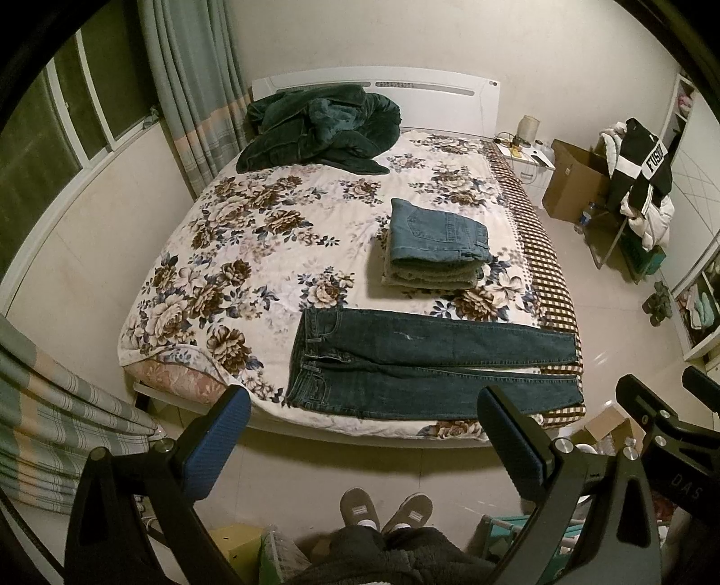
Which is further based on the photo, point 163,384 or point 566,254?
point 566,254

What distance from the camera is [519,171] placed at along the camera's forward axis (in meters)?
1.595

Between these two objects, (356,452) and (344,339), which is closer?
(344,339)

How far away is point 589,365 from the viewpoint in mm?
1164

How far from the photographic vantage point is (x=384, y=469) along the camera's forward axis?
3.191ft

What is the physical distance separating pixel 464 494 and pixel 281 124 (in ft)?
6.846

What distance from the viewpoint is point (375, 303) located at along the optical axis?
2.765 ft

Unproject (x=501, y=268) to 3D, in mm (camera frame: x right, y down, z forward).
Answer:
(502, -129, 896)

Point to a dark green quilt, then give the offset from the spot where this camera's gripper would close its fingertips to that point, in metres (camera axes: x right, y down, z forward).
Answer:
(315, 131), offset (-0.240, -0.927, 1.078)

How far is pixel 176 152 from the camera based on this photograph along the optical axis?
1.197 metres

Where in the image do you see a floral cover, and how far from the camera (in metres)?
[252,252], 0.980 metres

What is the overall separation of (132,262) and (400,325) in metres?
1.379

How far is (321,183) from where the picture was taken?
4.000 ft

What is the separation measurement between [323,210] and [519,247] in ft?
2.676

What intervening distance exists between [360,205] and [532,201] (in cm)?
158.2

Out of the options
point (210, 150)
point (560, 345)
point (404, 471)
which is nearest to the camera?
point (560, 345)

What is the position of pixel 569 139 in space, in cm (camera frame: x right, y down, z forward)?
(175.0, -139.1, 150.7)

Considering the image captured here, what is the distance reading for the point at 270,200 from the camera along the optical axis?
1157 mm

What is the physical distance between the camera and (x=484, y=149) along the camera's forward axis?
150.0cm
